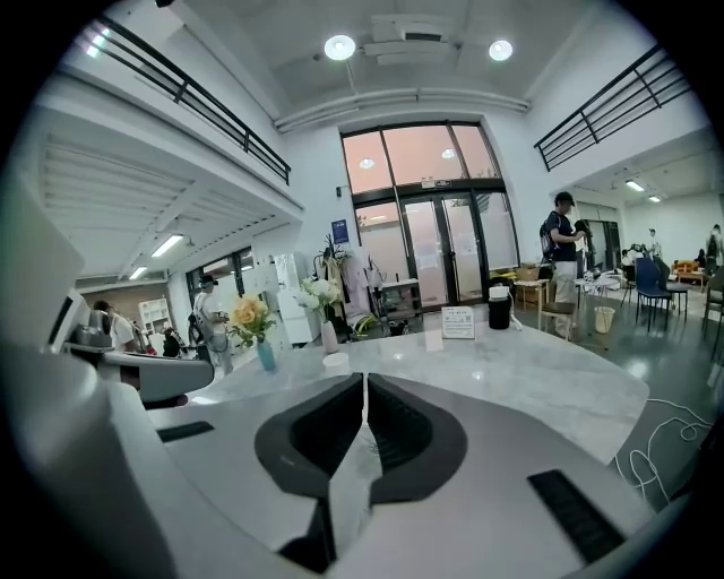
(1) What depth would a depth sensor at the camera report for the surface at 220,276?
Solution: 3.98 m
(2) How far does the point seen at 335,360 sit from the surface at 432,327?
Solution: 2.64 m
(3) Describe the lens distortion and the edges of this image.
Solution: The view is strongly curved like a fisheye shot, with dark, black corners.
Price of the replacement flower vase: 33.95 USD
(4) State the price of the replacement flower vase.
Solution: The replacement flower vase costs 33.95 USD.
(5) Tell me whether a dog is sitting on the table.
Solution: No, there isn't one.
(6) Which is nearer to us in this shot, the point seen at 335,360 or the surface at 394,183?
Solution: The point seen at 335,360
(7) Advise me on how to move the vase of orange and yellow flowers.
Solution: Grip the vase gently and keep it upright.
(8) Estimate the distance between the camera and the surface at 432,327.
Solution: 2.75 m
